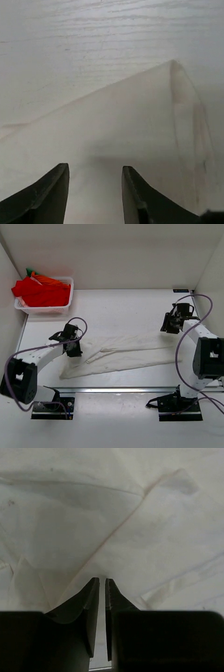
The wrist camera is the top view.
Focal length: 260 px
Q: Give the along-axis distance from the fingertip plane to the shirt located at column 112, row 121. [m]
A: roughly 0.054 m
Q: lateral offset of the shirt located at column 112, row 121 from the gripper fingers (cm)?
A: right: 1.1 cm
